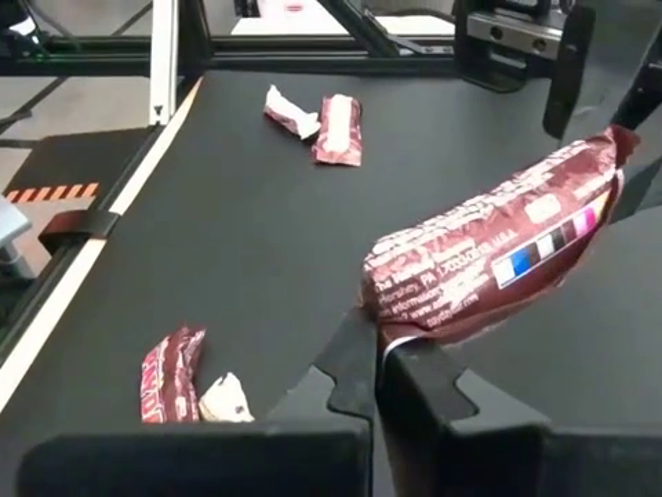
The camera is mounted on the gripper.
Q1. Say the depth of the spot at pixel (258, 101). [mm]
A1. 482 mm.

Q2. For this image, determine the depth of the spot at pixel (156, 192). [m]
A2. 0.382 m.

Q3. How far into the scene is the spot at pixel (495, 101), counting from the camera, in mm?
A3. 461 mm.

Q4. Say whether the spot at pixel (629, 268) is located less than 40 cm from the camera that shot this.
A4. Yes.

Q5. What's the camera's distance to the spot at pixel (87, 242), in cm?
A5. 34.3 cm.

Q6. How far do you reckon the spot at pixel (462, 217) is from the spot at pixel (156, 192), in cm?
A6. 33.3 cm.

